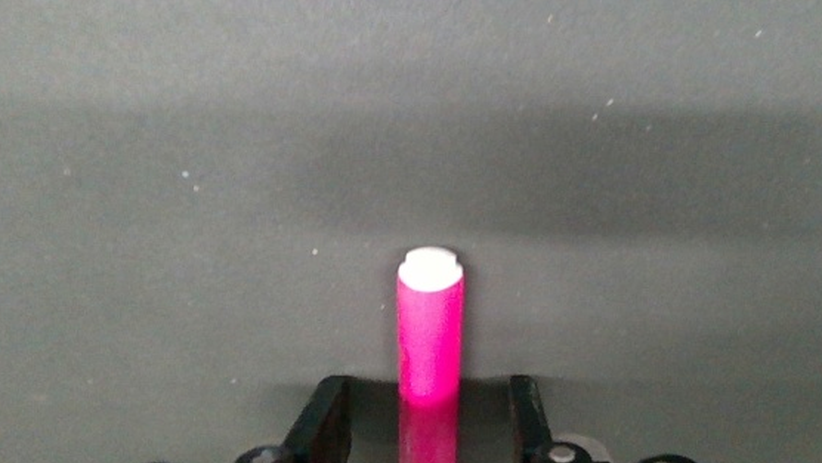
> Does the robot need to move its hand up or down, as its camera sees things, to point at the pink marker at pixel (x=428, y=346)? Use a full sentence.
The gripper, to aim squarely at the pink marker at pixel (x=428, y=346), must move in the image up.
